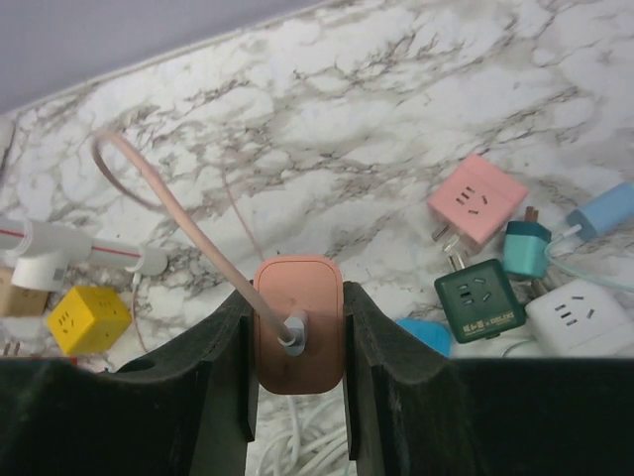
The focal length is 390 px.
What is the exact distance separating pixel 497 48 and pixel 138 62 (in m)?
0.495

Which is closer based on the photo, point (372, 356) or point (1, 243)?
point (372, 356)

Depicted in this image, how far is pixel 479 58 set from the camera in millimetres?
407

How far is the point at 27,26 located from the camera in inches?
20.00

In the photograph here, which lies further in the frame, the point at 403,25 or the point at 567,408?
the point at 403,25

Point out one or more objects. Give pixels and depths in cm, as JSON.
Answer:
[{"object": "salmon-pink plug", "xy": [298, 332], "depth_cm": 11.6}]

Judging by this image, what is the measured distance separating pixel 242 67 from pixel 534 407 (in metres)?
0.549

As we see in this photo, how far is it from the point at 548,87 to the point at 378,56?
182mm

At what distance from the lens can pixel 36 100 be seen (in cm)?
64.3

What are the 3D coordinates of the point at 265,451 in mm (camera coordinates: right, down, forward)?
(-56, 221, 403)

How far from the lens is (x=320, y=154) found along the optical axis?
0.449 m

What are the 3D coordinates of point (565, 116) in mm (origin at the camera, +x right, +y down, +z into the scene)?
(236, -119, 370)

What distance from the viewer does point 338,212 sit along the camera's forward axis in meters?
0.429

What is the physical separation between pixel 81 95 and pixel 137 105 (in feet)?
0.401

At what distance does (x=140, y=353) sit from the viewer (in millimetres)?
482

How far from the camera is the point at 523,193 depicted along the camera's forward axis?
12.42 inches

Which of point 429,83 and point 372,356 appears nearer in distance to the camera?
point 372,356

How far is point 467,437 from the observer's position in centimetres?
3.6
